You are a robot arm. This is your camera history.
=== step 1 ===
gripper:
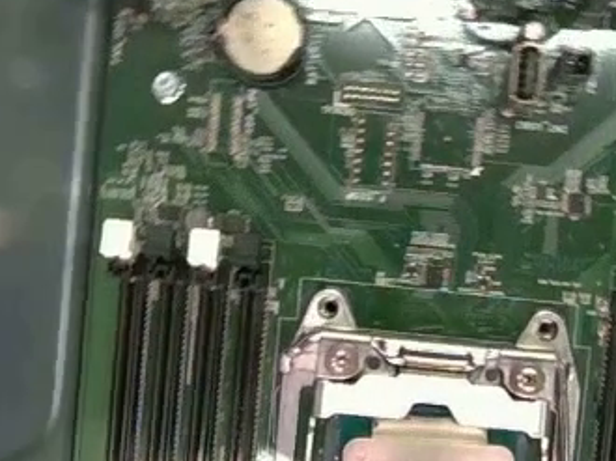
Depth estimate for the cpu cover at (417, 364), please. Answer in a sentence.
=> From the viewpoint of this photo, the cpu cover at (417, 364) is 18.2 cm away.
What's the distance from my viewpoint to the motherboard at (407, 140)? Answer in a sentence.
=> The camera is separated from the motherboard at (407, 140) by 18.9 cm.
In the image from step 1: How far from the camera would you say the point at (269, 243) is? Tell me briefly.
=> The camera depth at the point at (269, 243) is 19.2 cm.
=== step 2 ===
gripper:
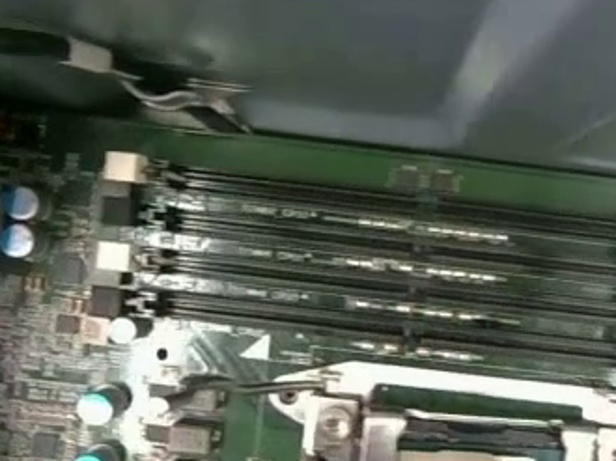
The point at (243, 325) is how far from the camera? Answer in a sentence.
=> Along the camera's viewing axis, the point at (243, 325) is 18.5 cm out.
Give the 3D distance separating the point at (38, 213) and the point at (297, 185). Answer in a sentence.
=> Measured point to point, the point at (38, 213) and the point at (297, 185) are 6.2 cm apart.
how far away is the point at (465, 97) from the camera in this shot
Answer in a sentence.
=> The estimated depth of the point at (465, 97) from the camera is 14.0 cm.
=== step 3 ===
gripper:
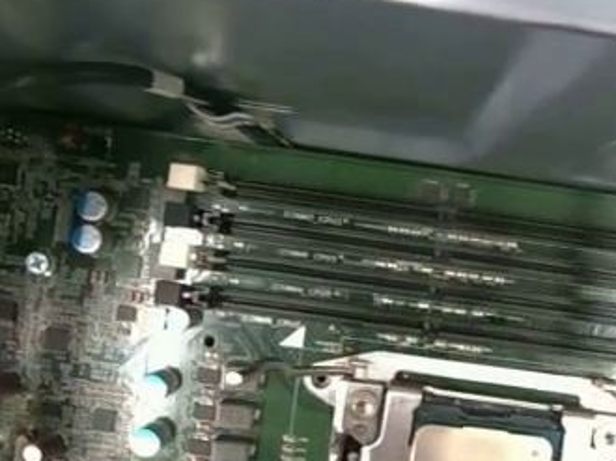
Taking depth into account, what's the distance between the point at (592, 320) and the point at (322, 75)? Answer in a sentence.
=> The straight-line distance between the point at (592, 320) and the point at (322, 75) is 10.9 cm.
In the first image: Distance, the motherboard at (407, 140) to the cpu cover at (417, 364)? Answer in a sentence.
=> From the motherboard at (407, 140) to the cpu cover at (417, 364) it is 5.7 cm.
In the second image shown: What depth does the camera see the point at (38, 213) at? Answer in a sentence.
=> Seen from the camera, the point at (38, 213) lies at a depth of 18.5 cm.
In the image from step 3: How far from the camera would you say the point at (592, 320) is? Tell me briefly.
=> The point at (592, 320) is at a depth of 20.1 cm.
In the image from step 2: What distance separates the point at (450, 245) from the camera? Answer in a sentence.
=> The camera sees the point at (450, 245) at a depth of 18.1 cm.
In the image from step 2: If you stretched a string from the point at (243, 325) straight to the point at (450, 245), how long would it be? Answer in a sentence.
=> The point at (243, 325) and the point at (450, 245) are 5.5 cm apart.
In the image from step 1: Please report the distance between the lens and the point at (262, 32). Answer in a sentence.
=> Along the camera's viewing axis, the point at (262, 32) is 18.8 cm out.
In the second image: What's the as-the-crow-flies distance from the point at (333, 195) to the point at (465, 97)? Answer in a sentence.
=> Measured in 3D, the distance from the point at (333, 195) to the point at (465, 97) is 5.2 cm.
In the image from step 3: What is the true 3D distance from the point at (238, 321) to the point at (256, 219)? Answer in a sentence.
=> In the real scene, the point at (238, 321) and the point at (256, 219) are separated by 2.9 cm, point to point.
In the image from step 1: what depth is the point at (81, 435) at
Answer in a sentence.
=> The camera sees the point at (81, 435) at a depth of 19.4 cm.
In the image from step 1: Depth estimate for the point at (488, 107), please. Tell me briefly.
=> The point at (488, 107) is at a depth of 18.7 cm.
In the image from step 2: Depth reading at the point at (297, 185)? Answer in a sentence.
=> The distance between the lens and the point at (297, 185) is 18.4 cm.
